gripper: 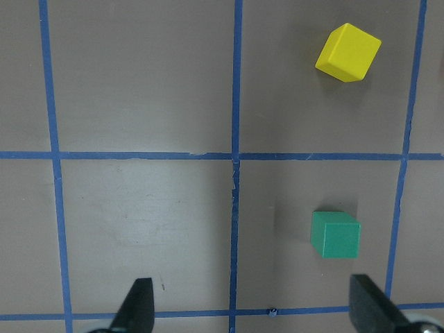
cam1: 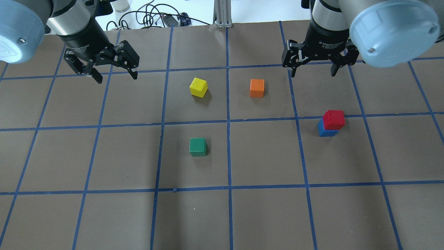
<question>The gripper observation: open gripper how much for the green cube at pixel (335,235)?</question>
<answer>6.6 centimeters</answer>
